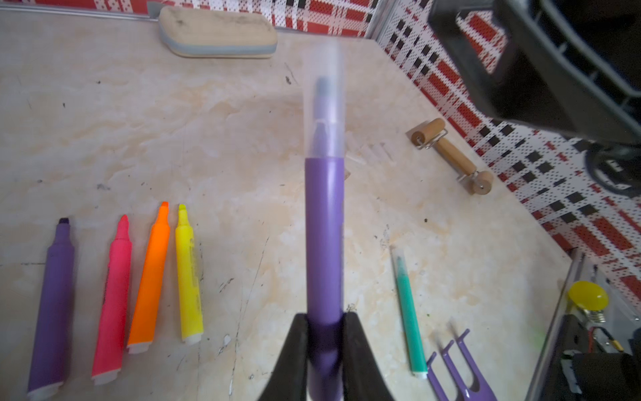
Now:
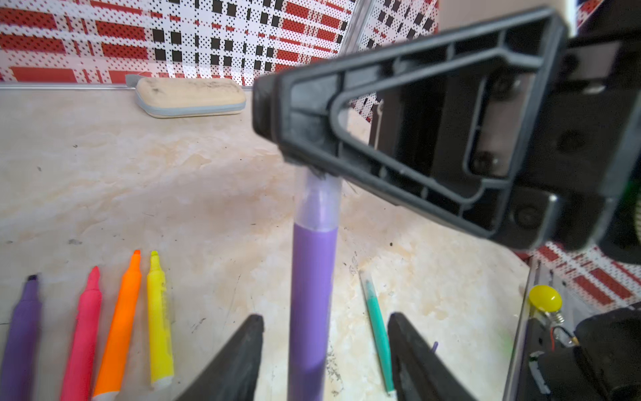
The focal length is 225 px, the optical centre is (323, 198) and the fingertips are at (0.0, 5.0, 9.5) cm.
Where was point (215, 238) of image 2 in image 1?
[243, 196]
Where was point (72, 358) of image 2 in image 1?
[106, 305]
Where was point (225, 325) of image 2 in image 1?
[253, 287]
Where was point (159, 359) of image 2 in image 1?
[189, 315]
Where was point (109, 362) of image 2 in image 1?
[141, 313]
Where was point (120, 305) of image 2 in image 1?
[149, 257]
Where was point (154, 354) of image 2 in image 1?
[184, 309]
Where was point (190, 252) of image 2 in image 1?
[217, 208]
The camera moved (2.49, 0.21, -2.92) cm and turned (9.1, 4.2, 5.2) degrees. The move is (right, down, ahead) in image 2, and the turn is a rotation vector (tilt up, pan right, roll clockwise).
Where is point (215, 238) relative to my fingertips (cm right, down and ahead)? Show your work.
In image 1: (243, 196)
Lens distortion: small
With the camera's turn undone = (243, 196) rotated by (-9.1, -4.2, -5.2) degrees = (224, 241)
Parallax in x = 224 - 215 = 9 px, too small to triangulate
Depth by eye ≈ 28.8 cm
Right of the camera ≈ -13.9 cm
Down from the camera ≈ 4.7 cm
Offset = (right, down, depth) - fingertips = (-13.9, 4.7, 28.8) - (0.0, 5.0, 9.5) = (-13.9, -0.3, 19.3) cm
Between the fingers? no
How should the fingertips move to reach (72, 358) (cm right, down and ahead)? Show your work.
In image 1: (106, 305)
Lens distortion: small, but non-square pixels can throw off triangulation
Depth by eye ≈ 17.5 cm
Right of the camera ≈ -19.6 cm
Down from the camera ≈ 11.6 cm
Offset = (right, down, depth) - fingertips = (-19.6, 11.6, 17.5) - (0.0, 5.0, 9.5) = (-19.6, 6.6, 8.0) cm
Between the fingers? no
